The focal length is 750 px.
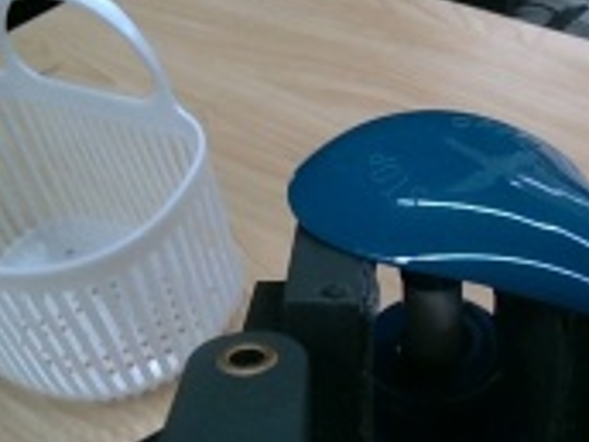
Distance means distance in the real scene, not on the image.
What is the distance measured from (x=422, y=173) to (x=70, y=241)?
0.321 meters

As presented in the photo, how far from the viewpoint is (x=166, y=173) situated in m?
0.327

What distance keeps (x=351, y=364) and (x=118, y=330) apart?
208mm

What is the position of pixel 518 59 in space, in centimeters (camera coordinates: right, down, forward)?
(14.0, -10.0, 44.8)

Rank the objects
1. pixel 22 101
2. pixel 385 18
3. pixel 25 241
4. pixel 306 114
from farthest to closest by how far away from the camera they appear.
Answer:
pixel 385 18, pixel 306 114, pixel 25 241, pixel 22 101

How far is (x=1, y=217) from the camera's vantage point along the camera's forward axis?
14.23 inches

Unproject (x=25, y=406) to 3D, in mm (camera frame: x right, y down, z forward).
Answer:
(-109, 75, 318)

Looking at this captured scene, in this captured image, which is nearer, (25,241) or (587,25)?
(25,241)

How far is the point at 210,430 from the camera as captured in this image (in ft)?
0.206

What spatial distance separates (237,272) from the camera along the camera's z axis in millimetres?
320

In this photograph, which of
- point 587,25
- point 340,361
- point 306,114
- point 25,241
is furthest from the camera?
point 587,25

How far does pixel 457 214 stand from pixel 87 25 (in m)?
0.523

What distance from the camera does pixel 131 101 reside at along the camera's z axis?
0.300m

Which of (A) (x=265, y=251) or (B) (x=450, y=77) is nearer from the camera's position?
(A) (x=265, y=251)

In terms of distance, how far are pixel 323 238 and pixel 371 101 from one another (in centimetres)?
36.0

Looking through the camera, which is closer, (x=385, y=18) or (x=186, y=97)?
(x=186, y=97)

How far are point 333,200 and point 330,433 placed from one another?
0.027 meters

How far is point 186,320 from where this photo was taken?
0.956ft

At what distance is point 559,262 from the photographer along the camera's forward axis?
76 mm

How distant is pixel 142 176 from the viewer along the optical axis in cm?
33.7

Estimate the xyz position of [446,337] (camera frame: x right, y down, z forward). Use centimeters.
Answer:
(2.0, 1.5, 9.5)

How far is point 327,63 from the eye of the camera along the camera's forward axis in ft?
1.551

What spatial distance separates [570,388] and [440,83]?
1.249ft
